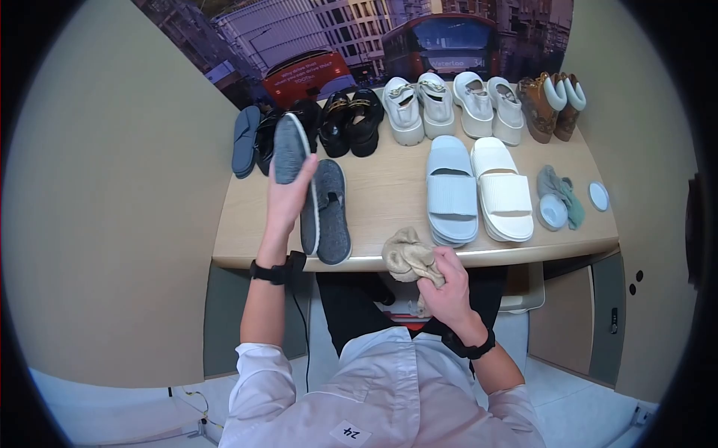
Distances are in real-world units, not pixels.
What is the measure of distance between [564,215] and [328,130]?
61.0cm

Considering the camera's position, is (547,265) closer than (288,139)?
No

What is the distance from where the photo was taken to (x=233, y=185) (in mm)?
679

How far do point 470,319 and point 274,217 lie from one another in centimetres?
36.0

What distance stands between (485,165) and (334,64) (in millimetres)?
524

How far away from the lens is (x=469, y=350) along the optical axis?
33.1cm

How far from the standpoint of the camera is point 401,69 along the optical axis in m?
0.58

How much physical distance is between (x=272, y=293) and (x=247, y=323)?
0.262ft

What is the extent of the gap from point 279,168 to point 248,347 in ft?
1.03

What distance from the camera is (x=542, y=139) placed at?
1.419ft

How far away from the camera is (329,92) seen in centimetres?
67.4

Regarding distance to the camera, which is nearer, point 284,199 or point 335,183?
point 284,199

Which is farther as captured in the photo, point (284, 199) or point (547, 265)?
point (547, 265)

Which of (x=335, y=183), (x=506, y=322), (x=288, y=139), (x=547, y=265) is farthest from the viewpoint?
(x=506, y=322)

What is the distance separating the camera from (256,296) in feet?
1.16

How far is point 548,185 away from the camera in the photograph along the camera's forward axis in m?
0.38

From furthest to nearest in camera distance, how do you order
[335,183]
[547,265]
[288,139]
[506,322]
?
1. [506,322]
2. [547,265]
3. [335,183]
4. [288,139]

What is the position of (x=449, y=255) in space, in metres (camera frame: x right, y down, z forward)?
(0.159, 0.043, 0.360)

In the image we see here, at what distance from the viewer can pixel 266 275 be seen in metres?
0.35

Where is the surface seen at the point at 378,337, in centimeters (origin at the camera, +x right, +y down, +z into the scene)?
(6.4, 27.6, 54.2)

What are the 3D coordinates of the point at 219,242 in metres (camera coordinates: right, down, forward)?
(-0.418, 0.039, 0.634)

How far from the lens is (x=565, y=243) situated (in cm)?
36.8

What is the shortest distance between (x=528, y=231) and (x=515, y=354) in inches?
35.53
